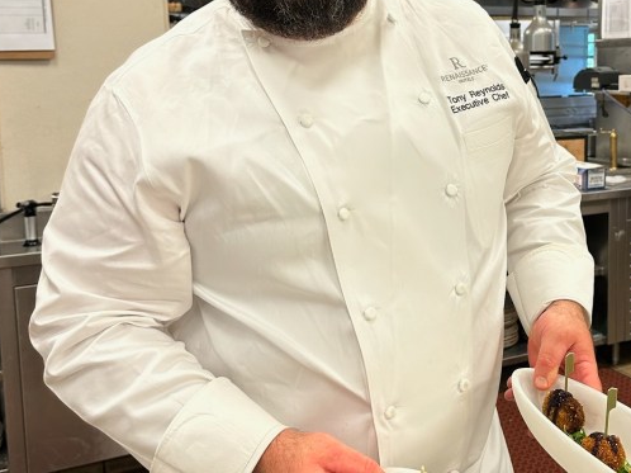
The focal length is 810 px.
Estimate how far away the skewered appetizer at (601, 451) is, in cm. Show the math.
Edges: (584, 436), (625, 467)
Real size ≈ 7.7 cm
Size in the image = sqrt((625 - 584)^2 + (467 - 436)^2) = 51 px
Depth = focal length * real size / size in the image = 810 * 7.7 / 51 = 122.3 cm
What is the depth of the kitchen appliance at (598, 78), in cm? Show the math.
Edges: (573, 81), (619, 77)
Real size ≈ 27.7 cm
Size in the image = sqrt((619 - 573)^2 + (81 - 77)^2) = 46 px
Depth = focal length * real size / size in the image = 810 * 27.7 / 46 = 487.8 cm
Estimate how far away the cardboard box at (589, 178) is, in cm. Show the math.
Edges: (577, 176), (606, 176)
Real size ≈ 14.3 cm
Size in the image = 606 - 577 = 29 px
Depth = focal length * real size / size in the image = 810 * 14.3 / 29 = 399.4 cm
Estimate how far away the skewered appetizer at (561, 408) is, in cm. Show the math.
Edges: (547, 394), (582, 429)
Real size ≈ 7.8 cm
Size in the image = sqrt((582 - 547)^2 + (429 - 394)^2) = 49 px
Depth = focal length * real size / size in the image = 810 * 7.8 / 49 = 128.9 cm
